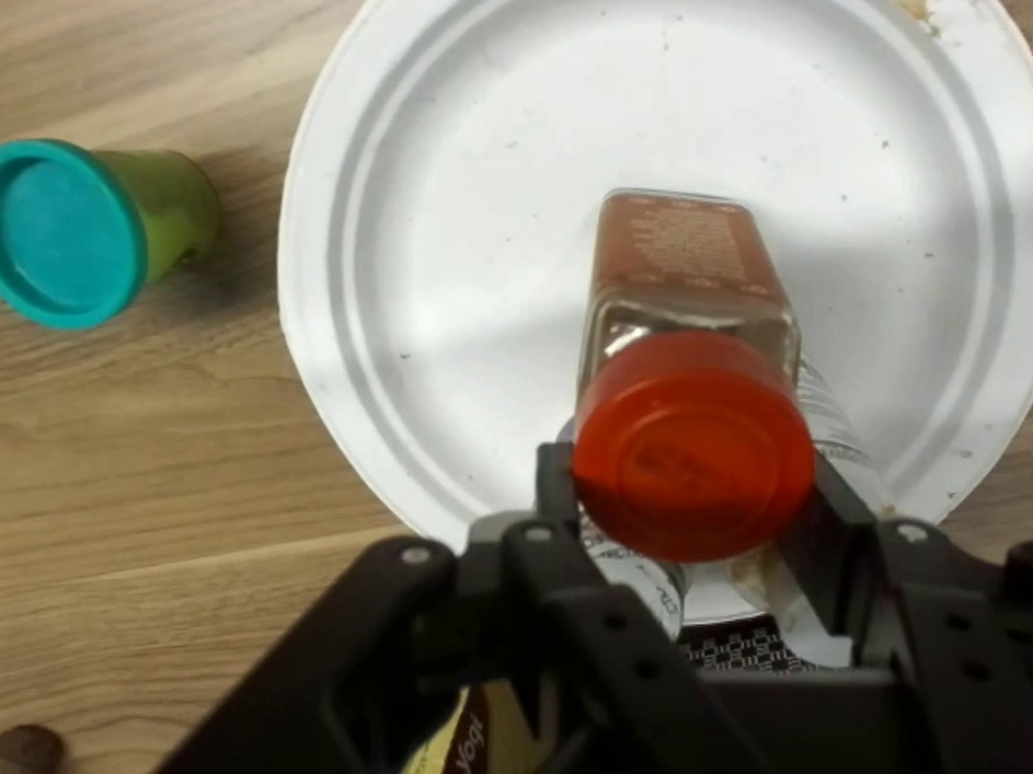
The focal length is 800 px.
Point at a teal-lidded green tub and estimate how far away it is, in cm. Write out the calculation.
Location: (62, 232)
Edges: (80, 329), (97, 151)
Apparent span = sqrt((97 - 80)**2 + (329 - 151)**2) = 179 px
Actual span ~ 4.9 cm
Distance = focal length * actual span / apparent span = 800 * 4.9 / 179 = 21.9 cm
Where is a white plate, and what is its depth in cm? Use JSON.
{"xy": [485, 206], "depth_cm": 24.4}
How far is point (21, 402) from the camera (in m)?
0.305
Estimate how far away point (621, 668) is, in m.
0.088
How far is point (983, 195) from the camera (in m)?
0.208
